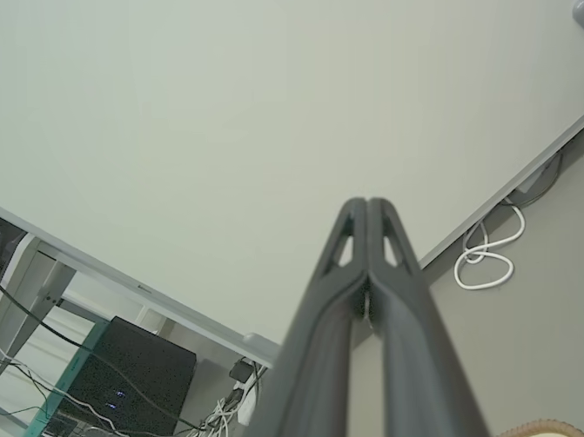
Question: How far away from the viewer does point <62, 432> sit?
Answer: Along the camera's viewing axis, point <62, 432> is 191.7 cm out.

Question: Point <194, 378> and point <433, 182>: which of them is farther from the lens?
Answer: In terms of distance to the camera, between point <194, 378> and point <433, 182> the larger belongs to point <194, 378>.

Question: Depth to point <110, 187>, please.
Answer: Along the camera's viewing axis, point <110, 187> is 87.4 cm out.

